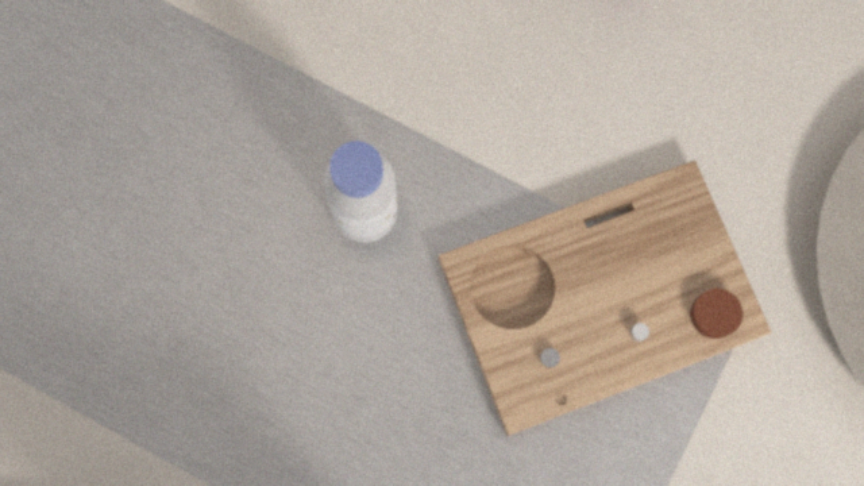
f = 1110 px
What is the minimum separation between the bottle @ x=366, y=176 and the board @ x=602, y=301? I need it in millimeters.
37 millimeters.
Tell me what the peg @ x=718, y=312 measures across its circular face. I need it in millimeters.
31 millimeters.
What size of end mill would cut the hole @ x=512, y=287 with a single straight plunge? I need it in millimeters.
54 millimeters.
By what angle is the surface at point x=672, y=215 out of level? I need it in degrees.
0 degrees.
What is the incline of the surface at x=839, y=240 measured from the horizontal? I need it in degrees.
24 degrees.
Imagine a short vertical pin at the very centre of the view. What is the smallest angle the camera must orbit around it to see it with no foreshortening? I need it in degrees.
78 degrees.
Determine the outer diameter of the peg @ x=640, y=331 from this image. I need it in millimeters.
10 millimeters.
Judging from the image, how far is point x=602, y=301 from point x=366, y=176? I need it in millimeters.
181 millimeters.
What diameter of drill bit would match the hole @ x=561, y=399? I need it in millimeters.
7 millimeters.
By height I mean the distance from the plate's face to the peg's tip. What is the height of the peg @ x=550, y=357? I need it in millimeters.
6 millimeters.
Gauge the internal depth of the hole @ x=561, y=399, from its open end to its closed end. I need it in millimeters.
3 millimeters.
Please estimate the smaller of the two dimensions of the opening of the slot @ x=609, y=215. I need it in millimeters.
6 millimeters.
